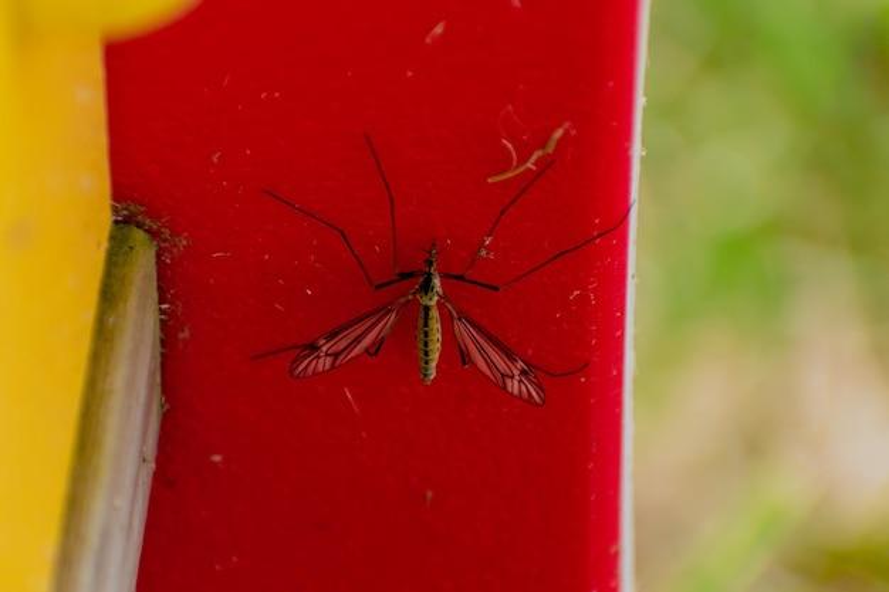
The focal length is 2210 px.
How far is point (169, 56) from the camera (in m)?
0.192
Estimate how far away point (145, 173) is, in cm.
19.8
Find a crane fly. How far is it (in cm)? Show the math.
Pixel: (429, 303)
Edge pixels: (253, 357), (622, 223)
Span in pixels = √((622 - 253)² + (357 - 223)²) = 393 px
Actual span ≈ 3.7 cm
Depth = focal length × actual span / span in pixels = 2210 × 3.7 / 393 = 20.8 cm
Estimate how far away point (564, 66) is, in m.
0.192
